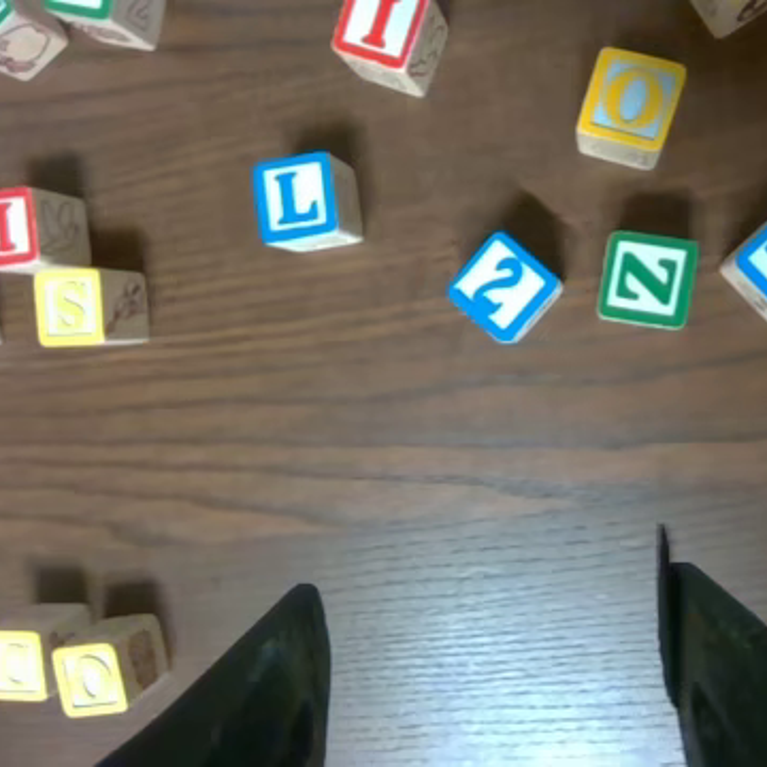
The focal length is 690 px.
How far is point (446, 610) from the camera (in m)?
0.29
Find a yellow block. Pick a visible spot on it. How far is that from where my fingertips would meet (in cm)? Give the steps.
Where the fingertips would meet: at (475, 634), depth ≈ 9.5 cm
Yellow block: at (69, 305), depth ≈ 27.4 cm
Forward = object depth − fingertip depth = 27.4 − 9.5 = 17.9 cm
Right of the fingertips ≈ -16.2 cm
Down from the fingertips ≈ -6.5 cm
Straight-line distance = √(forward² + right² + down²) = √(17.9² + (-16.2)² + (-6.5)²) = 25.0 cm
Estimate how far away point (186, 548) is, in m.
0.31
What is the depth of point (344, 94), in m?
0.28
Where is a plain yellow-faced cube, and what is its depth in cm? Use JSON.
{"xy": [111, 663], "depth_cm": 28.2}
